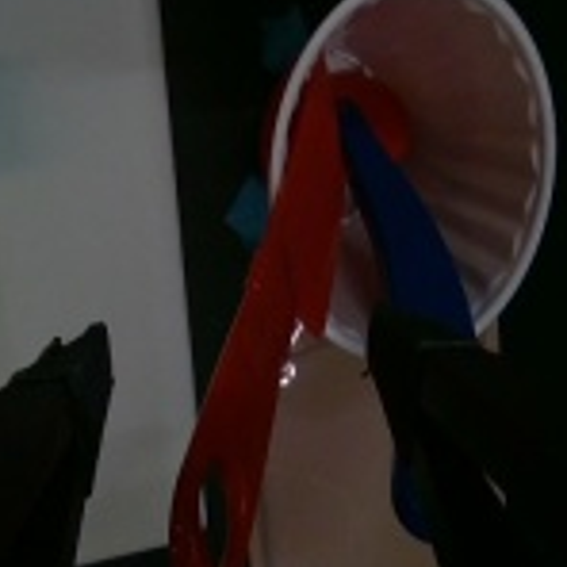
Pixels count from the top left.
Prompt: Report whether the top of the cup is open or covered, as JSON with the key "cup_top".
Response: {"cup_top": "open"}

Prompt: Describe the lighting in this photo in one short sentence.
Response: The photo is dimly lit, with much of the scene in dark shadow.

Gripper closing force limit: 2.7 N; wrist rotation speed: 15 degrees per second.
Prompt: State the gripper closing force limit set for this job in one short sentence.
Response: The gripper closing force limit is 2.7 N.

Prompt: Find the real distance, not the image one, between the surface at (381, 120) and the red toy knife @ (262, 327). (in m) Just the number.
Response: 0.164

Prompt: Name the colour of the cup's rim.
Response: White

